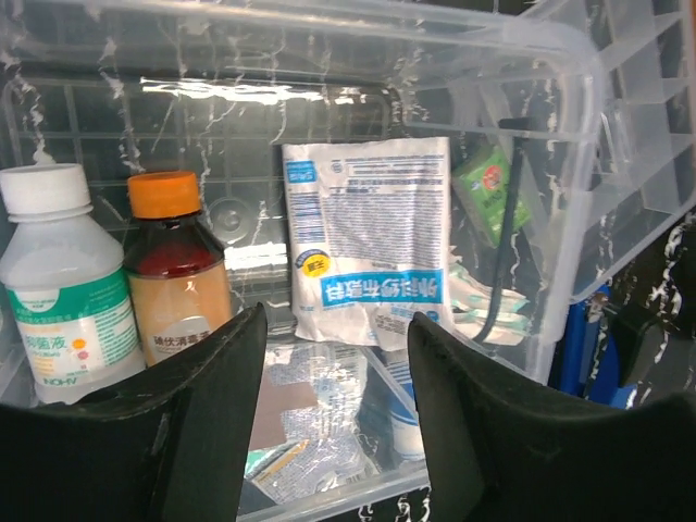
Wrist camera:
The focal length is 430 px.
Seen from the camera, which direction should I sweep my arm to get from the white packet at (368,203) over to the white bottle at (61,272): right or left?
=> Left
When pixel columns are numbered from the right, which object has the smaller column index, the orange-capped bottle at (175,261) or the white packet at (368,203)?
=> The white packet
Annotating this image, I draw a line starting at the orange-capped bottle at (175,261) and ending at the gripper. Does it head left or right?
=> Right
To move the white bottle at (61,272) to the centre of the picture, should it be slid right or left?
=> Right
